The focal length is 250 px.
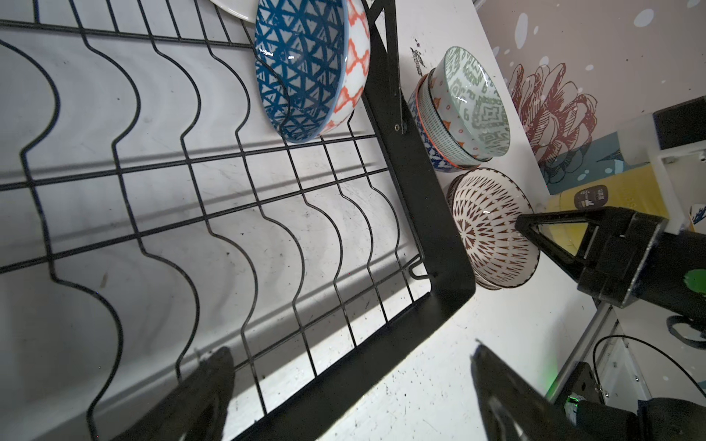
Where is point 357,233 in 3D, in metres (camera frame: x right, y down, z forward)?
(0.005, 0.017, 0.239)

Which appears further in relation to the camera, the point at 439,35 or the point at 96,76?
the point at 439,35

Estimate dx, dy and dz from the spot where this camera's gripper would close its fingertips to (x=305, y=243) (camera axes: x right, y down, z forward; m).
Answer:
(-0.039, -0.028, 0.113)

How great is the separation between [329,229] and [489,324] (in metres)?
0.25

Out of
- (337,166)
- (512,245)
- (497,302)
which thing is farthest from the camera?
(497,302)

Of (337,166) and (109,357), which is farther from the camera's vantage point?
(337,166)

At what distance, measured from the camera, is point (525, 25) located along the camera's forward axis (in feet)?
1.84

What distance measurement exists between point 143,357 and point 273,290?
80mm

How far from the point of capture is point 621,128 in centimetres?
46.6

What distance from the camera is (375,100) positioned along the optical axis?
255 millimetres

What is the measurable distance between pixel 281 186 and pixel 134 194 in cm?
9.5

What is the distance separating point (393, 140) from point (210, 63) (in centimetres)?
17.2

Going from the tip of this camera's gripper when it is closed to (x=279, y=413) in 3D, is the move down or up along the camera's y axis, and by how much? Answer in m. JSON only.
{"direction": "down", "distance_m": 0.069}

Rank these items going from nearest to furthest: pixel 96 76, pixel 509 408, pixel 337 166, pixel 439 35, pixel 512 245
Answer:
pixel 509 408 < pixel 96 76 < pixel 337 166 < pixel 512 245 < pixel 439 35

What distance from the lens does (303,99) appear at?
9.01 inches

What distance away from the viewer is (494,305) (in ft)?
1.09

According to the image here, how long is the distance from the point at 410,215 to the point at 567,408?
1.111ft

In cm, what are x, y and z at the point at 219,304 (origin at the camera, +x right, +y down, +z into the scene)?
(-9.1, 5.7, 17.0)

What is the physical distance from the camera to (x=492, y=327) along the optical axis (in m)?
0.32

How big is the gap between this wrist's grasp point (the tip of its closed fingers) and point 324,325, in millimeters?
116

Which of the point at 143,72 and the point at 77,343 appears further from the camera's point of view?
the point at 143,72

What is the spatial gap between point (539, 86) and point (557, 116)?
0.08 meters

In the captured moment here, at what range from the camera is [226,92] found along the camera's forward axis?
0.21 meters

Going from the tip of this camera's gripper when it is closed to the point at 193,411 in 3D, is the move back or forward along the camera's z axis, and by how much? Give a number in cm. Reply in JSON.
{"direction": "back", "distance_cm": 2.1}

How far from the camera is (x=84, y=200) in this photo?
147 millimetres

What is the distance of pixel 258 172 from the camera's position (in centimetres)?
20.3

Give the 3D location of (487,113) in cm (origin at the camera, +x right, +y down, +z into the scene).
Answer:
(16.6, -11.8, 30.6)
